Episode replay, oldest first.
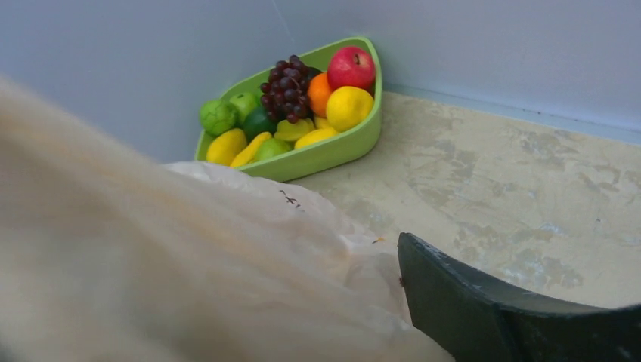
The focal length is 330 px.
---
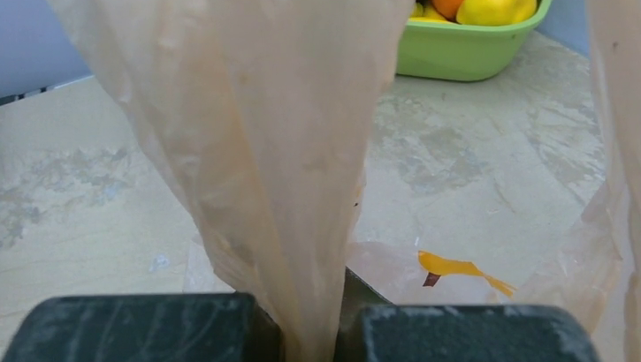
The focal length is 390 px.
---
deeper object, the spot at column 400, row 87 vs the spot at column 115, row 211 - the spot at column 400, row 87
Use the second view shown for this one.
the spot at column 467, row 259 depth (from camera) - 301mm
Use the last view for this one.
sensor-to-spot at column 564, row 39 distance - 490mm
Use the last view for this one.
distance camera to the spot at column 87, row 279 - 313mm
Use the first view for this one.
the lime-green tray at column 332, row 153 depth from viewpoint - 501mm
